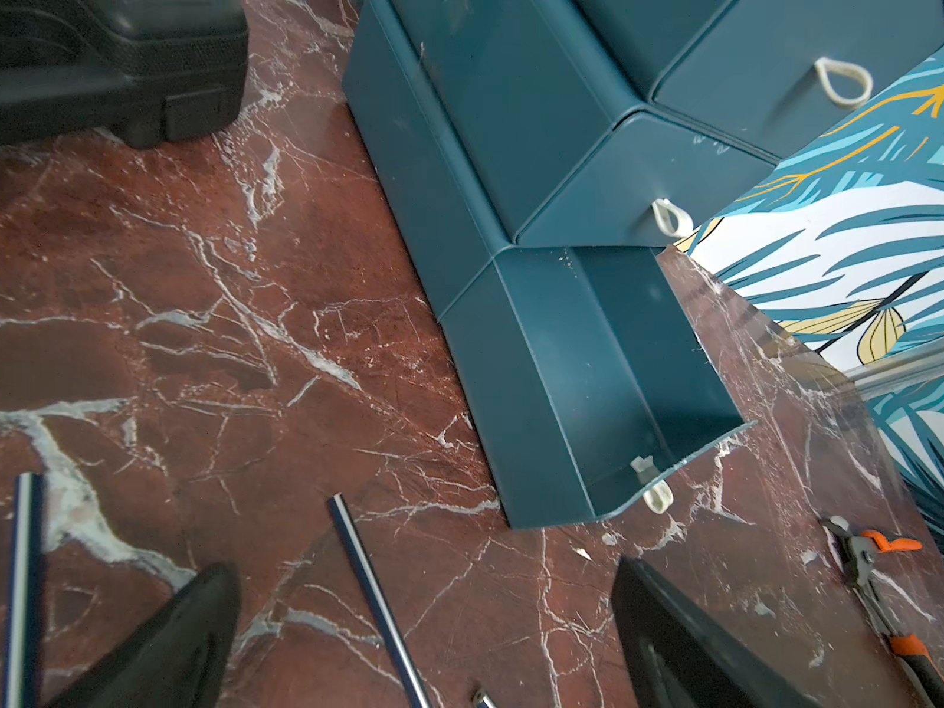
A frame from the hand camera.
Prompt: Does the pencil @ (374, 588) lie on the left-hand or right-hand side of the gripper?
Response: I'm going with left.

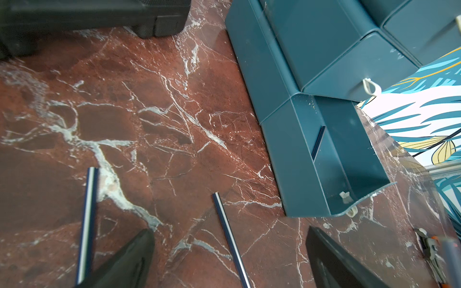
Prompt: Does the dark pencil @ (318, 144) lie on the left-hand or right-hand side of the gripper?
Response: I'm going with right.

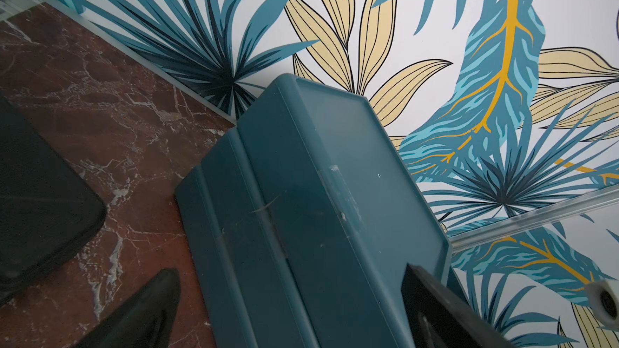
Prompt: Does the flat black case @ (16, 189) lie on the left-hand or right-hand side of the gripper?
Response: I'm going with left.

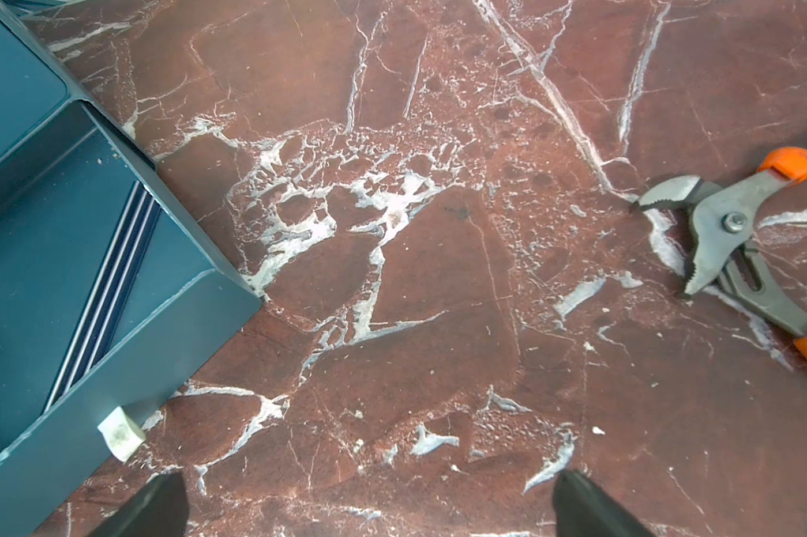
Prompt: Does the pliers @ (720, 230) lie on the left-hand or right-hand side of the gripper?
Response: I'm going with right.

